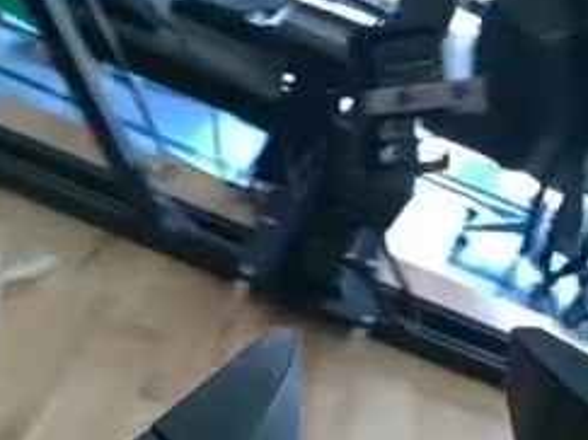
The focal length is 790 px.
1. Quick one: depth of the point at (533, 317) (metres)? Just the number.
0.817
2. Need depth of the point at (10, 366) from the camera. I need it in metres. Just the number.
0.494
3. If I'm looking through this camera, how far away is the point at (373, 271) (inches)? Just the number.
27.9
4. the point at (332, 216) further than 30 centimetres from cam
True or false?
True.
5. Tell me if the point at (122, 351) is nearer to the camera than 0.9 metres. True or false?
True.
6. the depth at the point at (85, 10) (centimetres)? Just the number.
72.9
